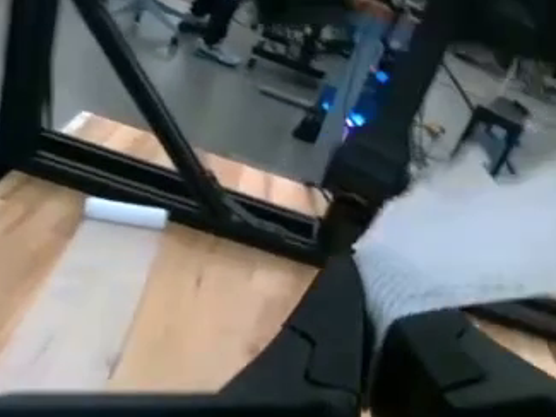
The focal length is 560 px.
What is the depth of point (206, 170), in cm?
58.4
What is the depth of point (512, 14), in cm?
13.8
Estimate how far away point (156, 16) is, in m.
2.904
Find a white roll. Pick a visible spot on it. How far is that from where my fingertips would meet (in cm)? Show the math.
Where the fingertips would meet: pixel (352, 285), depth ≈ 10.9 cm
White roll: pixel (105, 211), depth ≈ 55.6 cm
Ahead = object depth - fingertip depth = 55.6 - 10.9 = 44.7 cm
Right of the fingertips ≈ -20.4 cm
Down from the fingertips ≈ 0.2 cm
Distance = sqrt(ahead^2 + right^2 + down^2) = sqrt(44.7^2 + (-20.4)^2 + 0.2^2) = 49.1 cm
